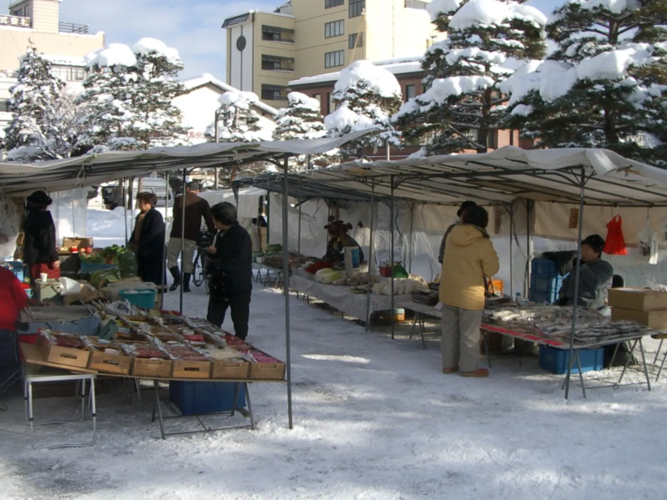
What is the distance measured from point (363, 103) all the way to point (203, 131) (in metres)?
15.8

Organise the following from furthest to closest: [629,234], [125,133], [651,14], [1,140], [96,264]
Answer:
[1,140] → [125,133] → [651,14] → [96,264] → [629,234]

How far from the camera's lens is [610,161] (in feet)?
17.6

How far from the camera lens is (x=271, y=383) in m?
6.13

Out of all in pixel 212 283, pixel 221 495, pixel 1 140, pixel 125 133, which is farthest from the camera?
pixel 1 140

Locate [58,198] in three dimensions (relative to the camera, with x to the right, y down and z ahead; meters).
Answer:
(-6.35, -1.19, 16.09)

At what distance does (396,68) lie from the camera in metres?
39.0

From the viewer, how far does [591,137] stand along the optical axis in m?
13.0

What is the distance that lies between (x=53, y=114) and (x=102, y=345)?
28.7 m

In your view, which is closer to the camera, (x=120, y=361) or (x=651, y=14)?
(x=120, y=361)

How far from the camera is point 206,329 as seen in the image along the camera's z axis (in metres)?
6.17

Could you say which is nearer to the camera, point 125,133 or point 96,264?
point 96,264

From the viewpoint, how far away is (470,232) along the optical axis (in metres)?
6.40

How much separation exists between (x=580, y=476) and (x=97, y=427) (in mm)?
3271

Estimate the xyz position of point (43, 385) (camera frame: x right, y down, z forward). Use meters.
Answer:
(-2.34, 1.09, 5.63)

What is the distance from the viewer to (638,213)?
8534 millimetres

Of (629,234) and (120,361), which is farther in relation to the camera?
(629,234)

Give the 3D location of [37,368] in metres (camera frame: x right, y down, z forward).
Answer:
(-1.99, 0.79, 4.69)

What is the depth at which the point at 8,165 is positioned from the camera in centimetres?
430

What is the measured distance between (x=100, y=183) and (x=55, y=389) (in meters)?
5.24

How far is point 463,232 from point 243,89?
50.8 metres

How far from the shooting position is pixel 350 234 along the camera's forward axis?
13.7m

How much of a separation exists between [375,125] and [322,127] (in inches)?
155
